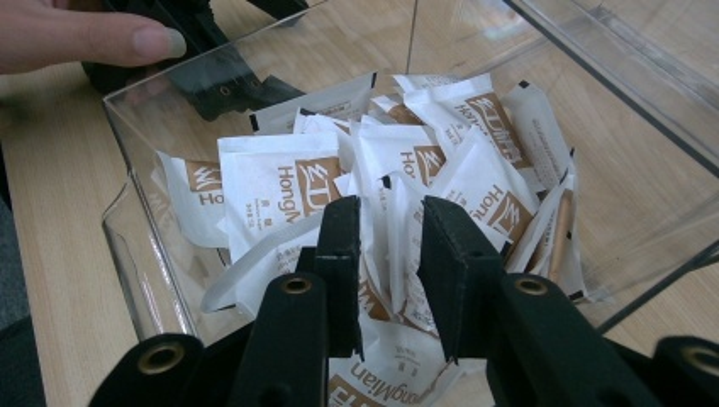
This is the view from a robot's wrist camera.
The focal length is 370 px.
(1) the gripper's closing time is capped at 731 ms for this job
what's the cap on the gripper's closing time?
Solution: the closing time is capped at 731 ms.
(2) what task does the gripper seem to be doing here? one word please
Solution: picking
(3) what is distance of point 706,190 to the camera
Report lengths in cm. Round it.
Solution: 21 centimetres.
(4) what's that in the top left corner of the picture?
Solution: a person's hand
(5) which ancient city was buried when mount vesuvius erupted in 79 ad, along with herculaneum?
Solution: pompeii
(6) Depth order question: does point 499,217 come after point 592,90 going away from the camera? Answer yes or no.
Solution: No.
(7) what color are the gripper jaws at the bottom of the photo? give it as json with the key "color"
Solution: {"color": "black"}
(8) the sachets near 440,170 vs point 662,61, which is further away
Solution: Point 662,61.
